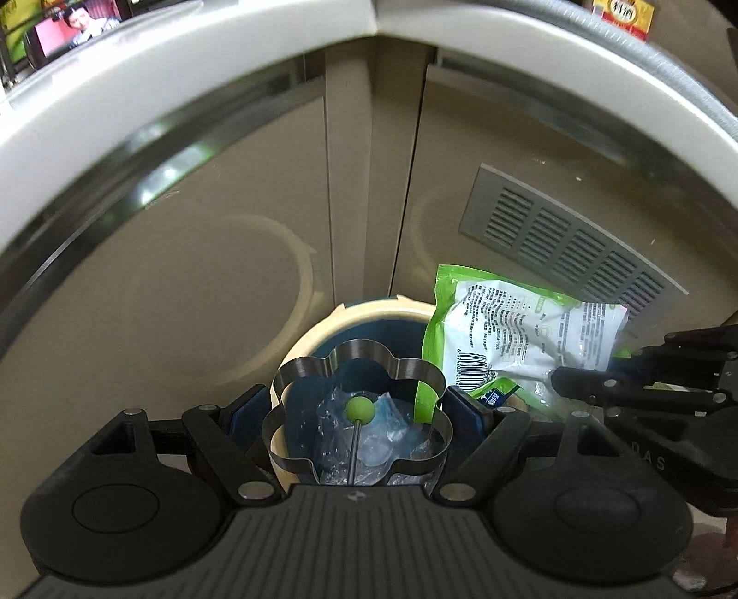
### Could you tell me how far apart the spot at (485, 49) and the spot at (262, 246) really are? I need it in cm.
21.4

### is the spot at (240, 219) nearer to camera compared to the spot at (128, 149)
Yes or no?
No.

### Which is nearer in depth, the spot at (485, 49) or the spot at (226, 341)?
spot at (485, 49)

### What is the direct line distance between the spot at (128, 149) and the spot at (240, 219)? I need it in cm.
10.0

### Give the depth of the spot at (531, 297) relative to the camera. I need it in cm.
19.6

